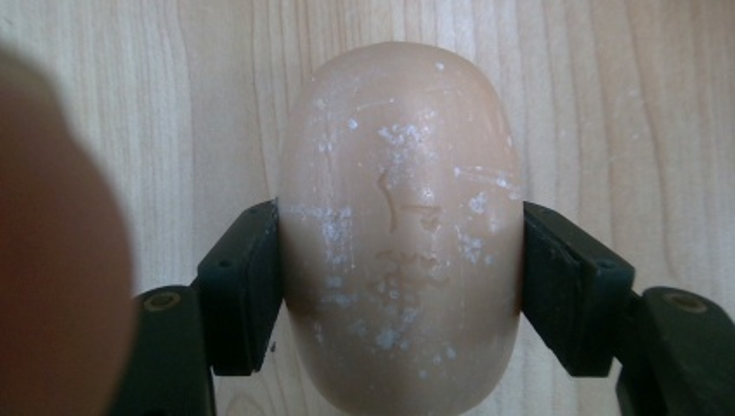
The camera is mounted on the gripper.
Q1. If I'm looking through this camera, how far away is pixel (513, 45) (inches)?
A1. roughly 4.3in

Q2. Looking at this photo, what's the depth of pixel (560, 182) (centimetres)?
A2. roughly 11.1cm

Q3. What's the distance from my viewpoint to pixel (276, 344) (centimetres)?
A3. roughly 11.1cm

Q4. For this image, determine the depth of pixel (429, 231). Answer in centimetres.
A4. roughly 7.1cm

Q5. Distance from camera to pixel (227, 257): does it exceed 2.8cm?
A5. yes

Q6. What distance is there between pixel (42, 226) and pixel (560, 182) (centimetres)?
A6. roughly 14.0cm

